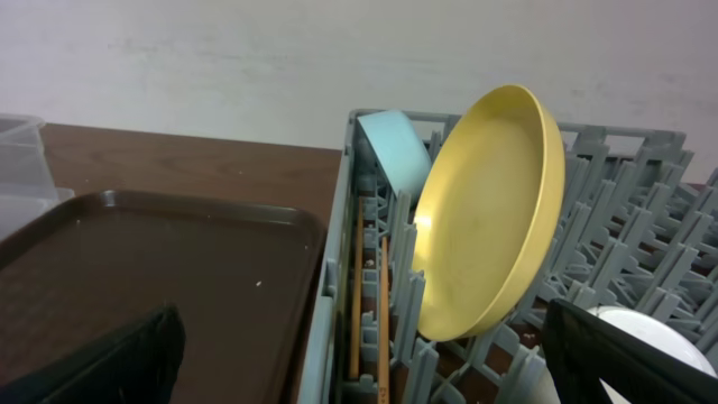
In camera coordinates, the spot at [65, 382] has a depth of 54 millimetres.
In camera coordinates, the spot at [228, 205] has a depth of 429 millimetres.
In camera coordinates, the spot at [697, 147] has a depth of 561 millimetres.
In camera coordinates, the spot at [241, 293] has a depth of 322 millimetres.
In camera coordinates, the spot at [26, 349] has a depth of 261 millimetres.
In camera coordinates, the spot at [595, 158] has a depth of 481 millimetres.
